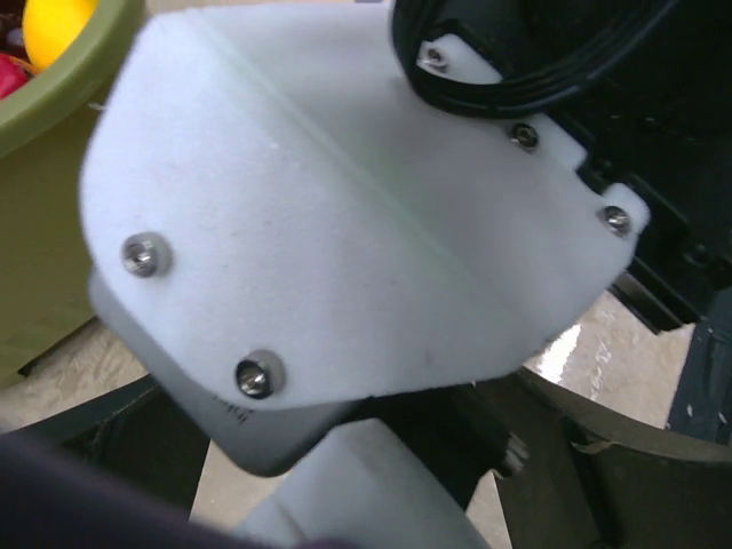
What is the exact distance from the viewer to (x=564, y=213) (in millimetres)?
70

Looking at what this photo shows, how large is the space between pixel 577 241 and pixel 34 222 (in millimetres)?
205

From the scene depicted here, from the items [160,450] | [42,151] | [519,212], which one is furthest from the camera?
[42,151]

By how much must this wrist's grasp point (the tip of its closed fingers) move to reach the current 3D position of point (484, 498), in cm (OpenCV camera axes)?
(7.0, 9.9, 9.9)

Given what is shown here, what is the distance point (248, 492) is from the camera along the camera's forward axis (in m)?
0.254

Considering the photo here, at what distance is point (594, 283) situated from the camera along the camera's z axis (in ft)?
0.220

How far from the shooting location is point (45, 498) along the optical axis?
0.065 m

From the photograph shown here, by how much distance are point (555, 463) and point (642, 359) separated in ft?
0.729

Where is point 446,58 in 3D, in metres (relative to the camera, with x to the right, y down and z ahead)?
(0.012, -0.037, 0.075)

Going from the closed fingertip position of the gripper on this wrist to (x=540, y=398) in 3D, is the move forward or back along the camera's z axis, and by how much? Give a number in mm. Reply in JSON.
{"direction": "back", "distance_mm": 53}

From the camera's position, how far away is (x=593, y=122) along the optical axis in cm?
7.5

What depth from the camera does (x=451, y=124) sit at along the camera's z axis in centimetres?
6.8

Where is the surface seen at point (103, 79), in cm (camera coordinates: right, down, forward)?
(-9.6, -7.1, 15.7)

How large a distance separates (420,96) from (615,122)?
35 millimetres

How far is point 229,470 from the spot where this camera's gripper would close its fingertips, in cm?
16.0

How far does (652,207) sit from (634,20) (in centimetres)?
2.9

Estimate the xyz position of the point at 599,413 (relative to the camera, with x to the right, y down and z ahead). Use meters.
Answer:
(0.045, 0.027, 0.088)

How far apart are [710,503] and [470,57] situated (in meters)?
0.072

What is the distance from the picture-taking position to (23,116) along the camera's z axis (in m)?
0.142

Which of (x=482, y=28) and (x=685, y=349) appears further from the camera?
(x=685, y=349)

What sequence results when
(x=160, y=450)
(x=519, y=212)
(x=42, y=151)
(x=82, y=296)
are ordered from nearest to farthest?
1. (x=519, y=212)
2. (x=160, y=450)
3. (x=42, y=151)
4. (x=82, y=296)

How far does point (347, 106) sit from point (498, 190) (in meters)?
0.025

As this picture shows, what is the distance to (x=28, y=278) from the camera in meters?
0.205

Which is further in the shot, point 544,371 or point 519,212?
point 544,371

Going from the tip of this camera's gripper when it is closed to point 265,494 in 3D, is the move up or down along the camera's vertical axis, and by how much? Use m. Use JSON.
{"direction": "down", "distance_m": 0.100}

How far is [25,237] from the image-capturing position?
185 mm

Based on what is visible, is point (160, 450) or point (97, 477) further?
point (160, 450)
